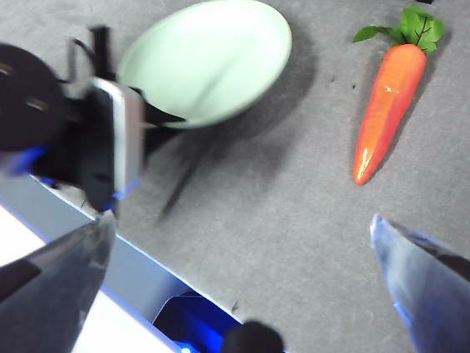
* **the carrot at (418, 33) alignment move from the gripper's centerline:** Right 7 inches, then up 2 inches
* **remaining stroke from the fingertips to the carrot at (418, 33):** 10 inches
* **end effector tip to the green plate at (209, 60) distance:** 14 inches
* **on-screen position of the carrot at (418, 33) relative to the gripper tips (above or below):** Above
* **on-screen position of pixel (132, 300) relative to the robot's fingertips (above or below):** Below
